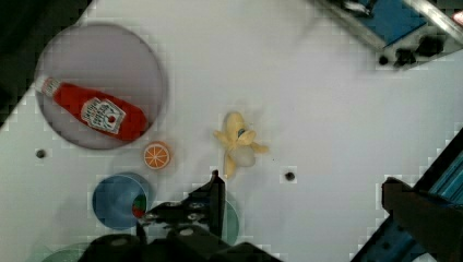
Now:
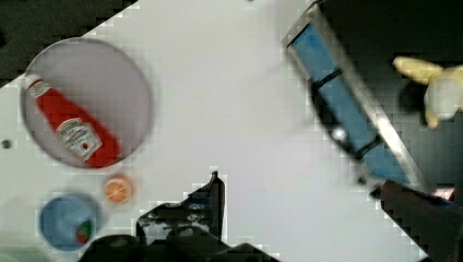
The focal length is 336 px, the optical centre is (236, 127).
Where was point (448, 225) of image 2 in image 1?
on the gripper
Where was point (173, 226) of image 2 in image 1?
on the gripper
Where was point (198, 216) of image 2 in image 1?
on the gripper
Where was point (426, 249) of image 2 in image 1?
on the gripper
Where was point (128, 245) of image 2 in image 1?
on the gripper
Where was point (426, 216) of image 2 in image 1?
on the gripper
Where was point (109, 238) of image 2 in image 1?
on the gripper
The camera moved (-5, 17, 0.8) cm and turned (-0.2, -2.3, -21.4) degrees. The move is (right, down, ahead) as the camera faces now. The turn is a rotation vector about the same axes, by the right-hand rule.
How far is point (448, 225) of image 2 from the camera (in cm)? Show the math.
In image 1: it moves with the camera, so can't triangulate
Depth by eye ≈ 11.9 cm
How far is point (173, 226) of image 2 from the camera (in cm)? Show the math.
In image 1: it moves with the camera, so can't triangulate
Depth by eye ≈ 11.4 cm
